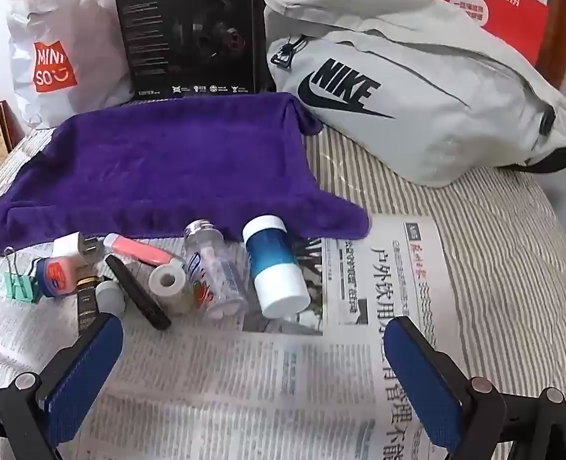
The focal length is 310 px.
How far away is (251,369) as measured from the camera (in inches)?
7.77

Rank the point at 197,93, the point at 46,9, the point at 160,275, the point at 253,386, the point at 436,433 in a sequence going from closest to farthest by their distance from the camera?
the point at 436,433 < the point at 253,386 < the point at 160,275 < the point at 46,9 < the point at 197,93

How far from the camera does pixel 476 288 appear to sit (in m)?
0.245

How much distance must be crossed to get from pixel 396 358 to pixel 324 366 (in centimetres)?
11.3

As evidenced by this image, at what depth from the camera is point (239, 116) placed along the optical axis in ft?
1.267

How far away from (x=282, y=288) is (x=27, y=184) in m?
0.322

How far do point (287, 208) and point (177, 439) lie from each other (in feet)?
0.642

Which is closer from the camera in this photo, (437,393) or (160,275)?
(437,393)

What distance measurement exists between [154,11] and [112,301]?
402 mm

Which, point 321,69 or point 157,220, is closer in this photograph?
point 157,220

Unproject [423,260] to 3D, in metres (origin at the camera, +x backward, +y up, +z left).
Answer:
(-0.253, -0.027, -0.126)

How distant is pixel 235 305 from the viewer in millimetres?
211

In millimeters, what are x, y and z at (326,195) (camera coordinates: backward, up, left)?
(-255, 29, -36)

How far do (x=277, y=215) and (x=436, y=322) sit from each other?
16.2 centimetres

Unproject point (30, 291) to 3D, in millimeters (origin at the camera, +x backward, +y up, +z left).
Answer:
(-209, -59, 233)

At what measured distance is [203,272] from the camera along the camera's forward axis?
8.32 inches

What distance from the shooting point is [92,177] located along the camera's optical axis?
318 mm

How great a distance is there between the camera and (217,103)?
1.248ft

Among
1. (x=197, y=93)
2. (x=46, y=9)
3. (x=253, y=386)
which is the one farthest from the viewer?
(x=197, y=93)

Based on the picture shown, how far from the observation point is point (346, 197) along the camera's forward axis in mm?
316

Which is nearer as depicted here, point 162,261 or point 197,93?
point 162,261

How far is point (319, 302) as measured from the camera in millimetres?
235

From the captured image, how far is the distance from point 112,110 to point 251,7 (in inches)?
9.77
